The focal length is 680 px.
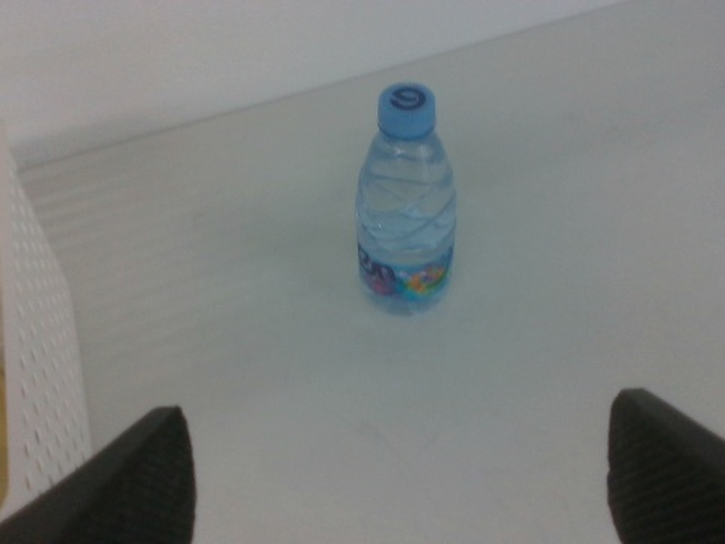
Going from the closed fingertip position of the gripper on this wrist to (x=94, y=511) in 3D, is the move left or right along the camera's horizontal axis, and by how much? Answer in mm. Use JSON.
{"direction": "left", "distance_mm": 40}

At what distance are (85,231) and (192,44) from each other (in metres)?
0.17

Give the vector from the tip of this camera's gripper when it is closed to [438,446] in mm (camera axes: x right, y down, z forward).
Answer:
(38, 74, 292)

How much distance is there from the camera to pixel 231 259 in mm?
522

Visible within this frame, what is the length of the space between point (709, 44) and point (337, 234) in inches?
17.12

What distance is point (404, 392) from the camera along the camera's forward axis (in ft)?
1.43

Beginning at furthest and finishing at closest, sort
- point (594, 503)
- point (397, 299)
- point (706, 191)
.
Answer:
point (706, 191)
point (397, 299)
point (594, 503)

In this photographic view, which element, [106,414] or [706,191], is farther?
[706,191]

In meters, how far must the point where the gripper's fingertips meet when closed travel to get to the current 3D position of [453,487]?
0.29

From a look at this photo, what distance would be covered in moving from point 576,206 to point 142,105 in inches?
14.56

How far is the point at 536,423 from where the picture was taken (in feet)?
1.37

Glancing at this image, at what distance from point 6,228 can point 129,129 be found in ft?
0.94

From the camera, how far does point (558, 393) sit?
43.0 centimetres

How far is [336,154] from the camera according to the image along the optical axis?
0.59m

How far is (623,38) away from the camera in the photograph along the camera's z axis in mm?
684

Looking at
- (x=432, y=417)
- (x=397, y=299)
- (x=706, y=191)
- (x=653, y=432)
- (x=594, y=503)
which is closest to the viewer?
(x=653, y=432)

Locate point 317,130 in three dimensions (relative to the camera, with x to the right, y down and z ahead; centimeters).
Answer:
(-4.0, -12.7, 61.6)

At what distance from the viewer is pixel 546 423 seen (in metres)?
0.42

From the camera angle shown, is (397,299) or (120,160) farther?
(120,160)

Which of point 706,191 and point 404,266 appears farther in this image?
point 706,191

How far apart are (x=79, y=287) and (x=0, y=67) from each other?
0.580 ft

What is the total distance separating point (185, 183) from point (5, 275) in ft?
0.92

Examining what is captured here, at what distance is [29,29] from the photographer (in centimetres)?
50.9

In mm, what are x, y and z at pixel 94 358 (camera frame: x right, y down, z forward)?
(-180, 58, 467)

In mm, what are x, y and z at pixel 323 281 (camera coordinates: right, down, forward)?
(-28, 7, 502)

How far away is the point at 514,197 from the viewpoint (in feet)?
1.80

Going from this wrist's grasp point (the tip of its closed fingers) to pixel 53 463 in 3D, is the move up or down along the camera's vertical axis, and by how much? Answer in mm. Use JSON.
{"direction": "down", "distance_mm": 55}
